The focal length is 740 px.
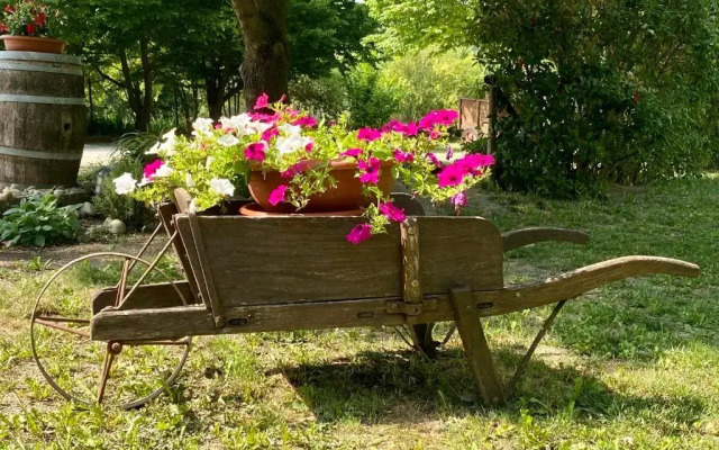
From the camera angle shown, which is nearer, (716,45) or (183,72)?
(716,45)

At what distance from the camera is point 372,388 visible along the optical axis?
3.29 meters

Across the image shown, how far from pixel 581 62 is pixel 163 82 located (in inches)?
483

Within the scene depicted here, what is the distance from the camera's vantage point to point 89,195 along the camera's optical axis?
7.62 metres

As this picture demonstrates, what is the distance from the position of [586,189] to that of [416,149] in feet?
22.0

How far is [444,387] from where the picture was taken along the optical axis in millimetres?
3273

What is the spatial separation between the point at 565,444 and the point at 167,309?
1.51m

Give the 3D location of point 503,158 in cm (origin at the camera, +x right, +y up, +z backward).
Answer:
(184, 85, -943)

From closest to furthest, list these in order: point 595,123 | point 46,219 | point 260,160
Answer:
point 260,160 → point 46,219 → point 595,123

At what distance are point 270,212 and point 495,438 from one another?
47.7 inches

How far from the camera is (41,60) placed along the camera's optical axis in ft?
23.4

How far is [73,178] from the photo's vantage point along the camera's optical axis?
7.74 m

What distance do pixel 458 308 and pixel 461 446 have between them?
53cm

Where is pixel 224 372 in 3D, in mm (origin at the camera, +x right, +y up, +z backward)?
(-624, -681, -3420)

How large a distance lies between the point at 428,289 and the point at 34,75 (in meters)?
5.68

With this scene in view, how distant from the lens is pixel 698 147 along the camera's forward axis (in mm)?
9445

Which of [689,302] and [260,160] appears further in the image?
[689,302]

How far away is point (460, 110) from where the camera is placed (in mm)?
21922

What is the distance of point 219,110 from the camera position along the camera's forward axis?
1773cm

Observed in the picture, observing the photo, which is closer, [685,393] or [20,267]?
[685,393]

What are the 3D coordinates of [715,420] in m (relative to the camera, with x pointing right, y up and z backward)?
(1.40, -0.77, -2.92)

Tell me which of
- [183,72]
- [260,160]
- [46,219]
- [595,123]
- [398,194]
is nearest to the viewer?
[260,160]

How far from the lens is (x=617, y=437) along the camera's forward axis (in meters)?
2.75
